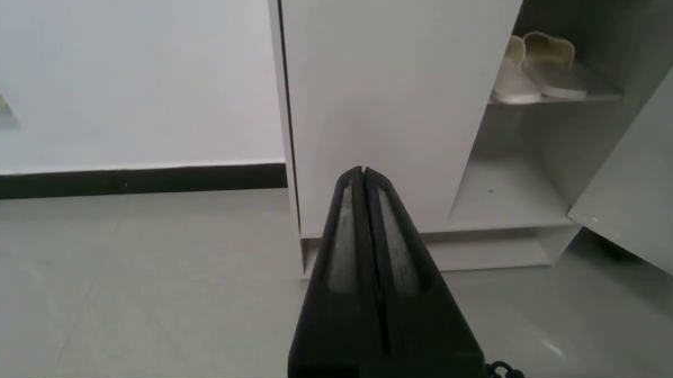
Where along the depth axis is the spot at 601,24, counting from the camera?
55.1 cm
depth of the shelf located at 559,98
49.5 cm
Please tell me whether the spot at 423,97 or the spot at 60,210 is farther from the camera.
The spot at 60,210
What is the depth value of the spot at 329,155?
45.6 cm
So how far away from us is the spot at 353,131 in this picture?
43.5 cm
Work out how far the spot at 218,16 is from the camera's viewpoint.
57.6 cm
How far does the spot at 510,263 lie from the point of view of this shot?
69.3 cm
